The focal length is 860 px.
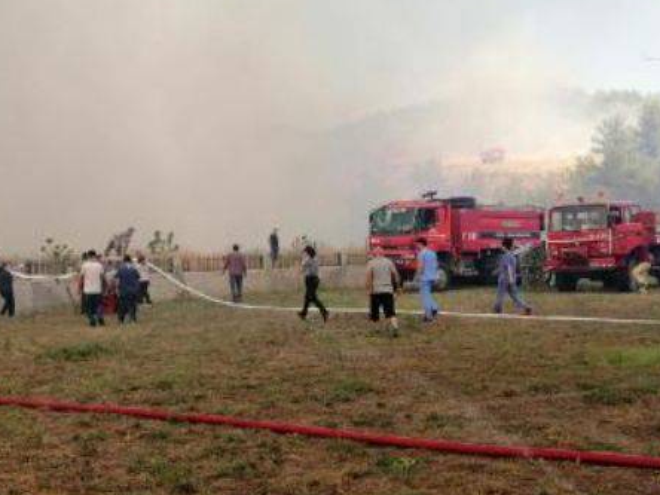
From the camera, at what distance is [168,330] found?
1725cm

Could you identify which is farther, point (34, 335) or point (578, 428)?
point (34, 335)

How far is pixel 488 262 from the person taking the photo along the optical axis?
2753 cm

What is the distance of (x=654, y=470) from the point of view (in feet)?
21.3

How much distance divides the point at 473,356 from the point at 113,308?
11.4m

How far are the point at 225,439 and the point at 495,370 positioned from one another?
15.2 ft

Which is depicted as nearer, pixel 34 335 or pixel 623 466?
pixel 623 466

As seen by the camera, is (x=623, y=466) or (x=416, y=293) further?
(x=416, y=293)

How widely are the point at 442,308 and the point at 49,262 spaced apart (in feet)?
36.7

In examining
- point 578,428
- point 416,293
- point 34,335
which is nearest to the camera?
point 578,428

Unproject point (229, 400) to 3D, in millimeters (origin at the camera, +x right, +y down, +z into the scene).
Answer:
(-1106, 1681, 9465)

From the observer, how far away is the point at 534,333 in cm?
1499

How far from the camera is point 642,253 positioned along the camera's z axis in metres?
25.5

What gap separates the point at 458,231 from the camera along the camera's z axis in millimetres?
26546

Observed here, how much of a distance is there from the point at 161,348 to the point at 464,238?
1436 cm

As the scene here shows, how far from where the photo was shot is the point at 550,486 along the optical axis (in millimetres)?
6129

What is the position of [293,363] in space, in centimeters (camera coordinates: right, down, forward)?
(-52, 163, 1215)

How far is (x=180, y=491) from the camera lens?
6.17 m

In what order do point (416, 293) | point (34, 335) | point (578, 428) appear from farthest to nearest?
point (416, 293), point (34, 335), point (578, 428)

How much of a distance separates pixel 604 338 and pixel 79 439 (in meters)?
9.32

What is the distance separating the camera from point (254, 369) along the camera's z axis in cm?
1164

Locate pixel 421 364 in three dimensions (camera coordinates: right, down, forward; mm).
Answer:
(1238, 1597, 11829)

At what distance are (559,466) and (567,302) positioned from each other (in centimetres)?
1581
